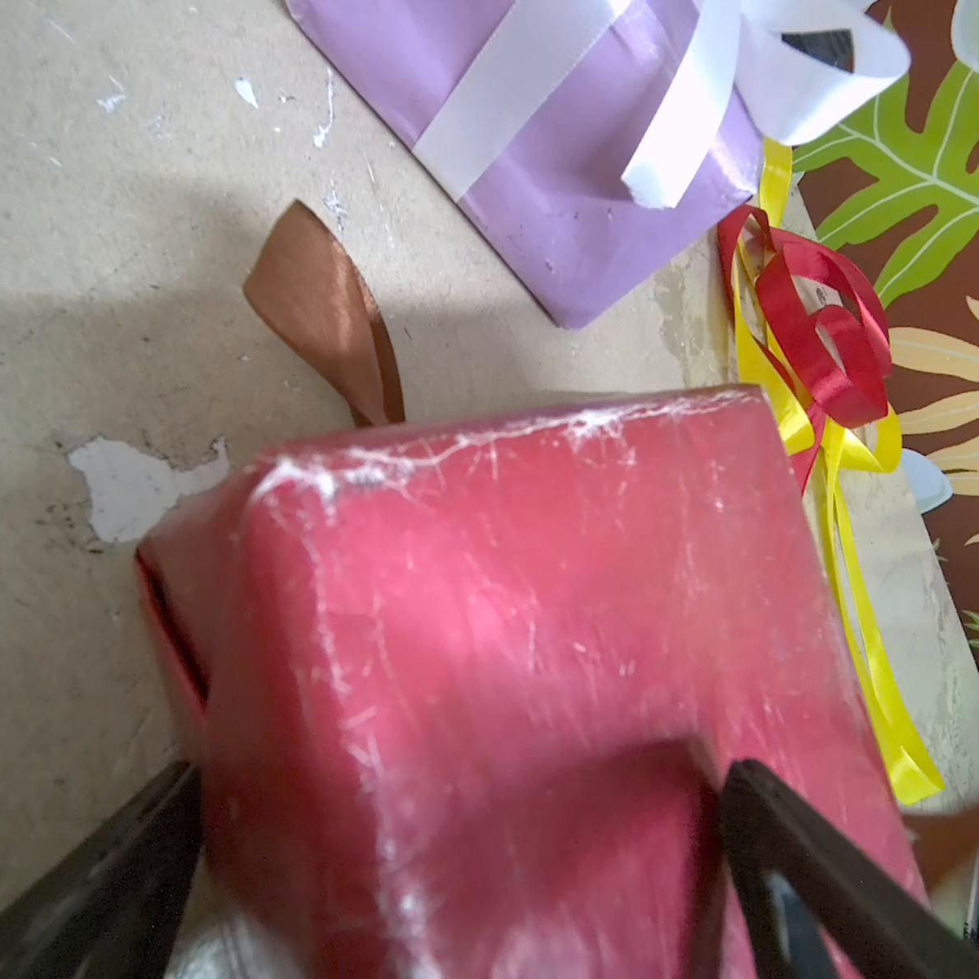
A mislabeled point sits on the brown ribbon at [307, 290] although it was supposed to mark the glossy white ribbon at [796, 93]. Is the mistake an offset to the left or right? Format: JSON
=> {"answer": "left"}
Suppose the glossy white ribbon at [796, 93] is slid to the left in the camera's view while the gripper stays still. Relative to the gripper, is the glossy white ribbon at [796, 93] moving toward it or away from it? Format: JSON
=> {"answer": "toward it"}
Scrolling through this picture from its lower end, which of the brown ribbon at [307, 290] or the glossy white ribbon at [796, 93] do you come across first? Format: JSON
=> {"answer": "the brown ribbon"}
